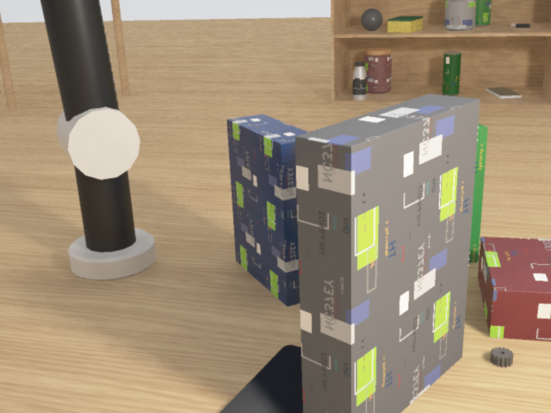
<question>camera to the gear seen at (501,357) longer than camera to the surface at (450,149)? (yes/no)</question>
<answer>Yes</answer>
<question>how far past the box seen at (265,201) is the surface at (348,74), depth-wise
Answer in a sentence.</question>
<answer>Seen from the camera, the surface at (348,74) lies further off than the box seen at (265,201) by about 141 centimetres.</answer>
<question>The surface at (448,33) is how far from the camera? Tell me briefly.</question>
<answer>The surface at (448,33) sits 191 centimetres from the camera.</answer>
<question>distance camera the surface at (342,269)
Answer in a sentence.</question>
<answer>Looking through the camera, the surface at (342,269) is about 54 centimetres away.</answer>
